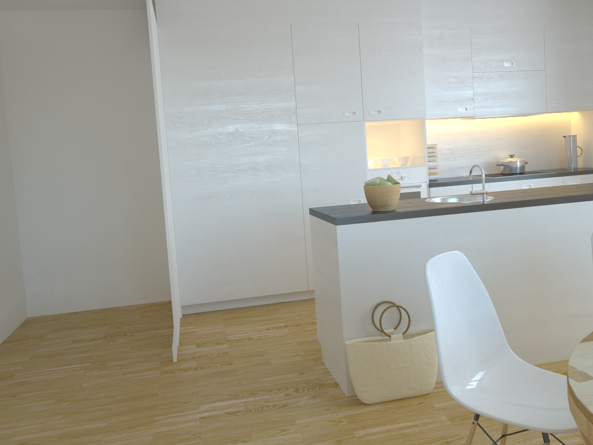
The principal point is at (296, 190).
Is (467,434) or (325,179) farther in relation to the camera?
(325,179)

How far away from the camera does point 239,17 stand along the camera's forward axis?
14.0ft

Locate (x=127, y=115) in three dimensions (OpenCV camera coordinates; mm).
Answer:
(-1549, -681, 4688)

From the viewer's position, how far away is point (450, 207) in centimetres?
278

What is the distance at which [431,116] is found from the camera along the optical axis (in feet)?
16.0

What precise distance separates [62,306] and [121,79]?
214 cm

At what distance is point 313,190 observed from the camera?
4.47 m

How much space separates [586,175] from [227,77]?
3594mm

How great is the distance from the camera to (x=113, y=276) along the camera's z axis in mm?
4735

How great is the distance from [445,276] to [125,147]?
11.9 ft

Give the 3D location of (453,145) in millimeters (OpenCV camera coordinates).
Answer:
(1638, -470, 5361)

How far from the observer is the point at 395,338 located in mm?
2594

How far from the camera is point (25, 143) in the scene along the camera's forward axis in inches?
178

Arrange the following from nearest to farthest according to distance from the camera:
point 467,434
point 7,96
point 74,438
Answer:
point 467,434 → point 74,438 → point 7,96

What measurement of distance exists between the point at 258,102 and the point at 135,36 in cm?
137

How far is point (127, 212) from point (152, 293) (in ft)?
2.59

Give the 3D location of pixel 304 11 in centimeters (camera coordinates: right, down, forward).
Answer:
(7, -152, 436)

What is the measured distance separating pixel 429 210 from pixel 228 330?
193cm

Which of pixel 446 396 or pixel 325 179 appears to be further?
pixel 325 179

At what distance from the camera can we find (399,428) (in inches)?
93.0

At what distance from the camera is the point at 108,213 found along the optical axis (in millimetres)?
4698

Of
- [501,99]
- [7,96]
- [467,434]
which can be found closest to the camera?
[467,434]

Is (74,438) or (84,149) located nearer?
(74,438)
